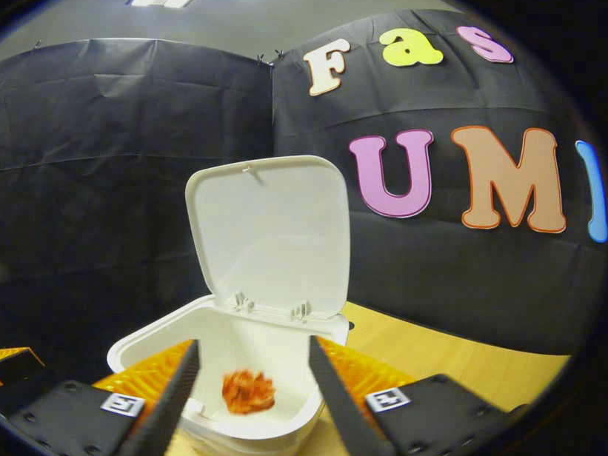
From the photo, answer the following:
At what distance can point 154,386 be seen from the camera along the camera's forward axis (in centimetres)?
6.7

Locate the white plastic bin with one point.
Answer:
(254, 440)

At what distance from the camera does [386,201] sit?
768 millimetres

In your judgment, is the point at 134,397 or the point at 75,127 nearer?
the point at 134,397

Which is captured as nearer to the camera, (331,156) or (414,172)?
(414,172)

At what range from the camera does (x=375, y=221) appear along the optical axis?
80.1cm

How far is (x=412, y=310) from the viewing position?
679 millimetres

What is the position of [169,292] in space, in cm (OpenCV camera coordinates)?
(-63.9, 34.8, 100.8)

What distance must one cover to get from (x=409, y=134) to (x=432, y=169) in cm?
14.9

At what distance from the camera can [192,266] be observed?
109.5cm

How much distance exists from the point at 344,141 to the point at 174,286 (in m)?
1.056

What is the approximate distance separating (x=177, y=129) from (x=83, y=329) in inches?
46.08

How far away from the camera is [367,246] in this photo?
82.2cm

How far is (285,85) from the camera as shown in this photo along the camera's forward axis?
44.50 inches

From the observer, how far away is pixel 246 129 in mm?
1172

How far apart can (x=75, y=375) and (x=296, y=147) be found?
5.512 feet

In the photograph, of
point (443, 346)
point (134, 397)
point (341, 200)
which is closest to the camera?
point (134, 397)

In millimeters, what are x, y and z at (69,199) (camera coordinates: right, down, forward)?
(-937, -183, 651)
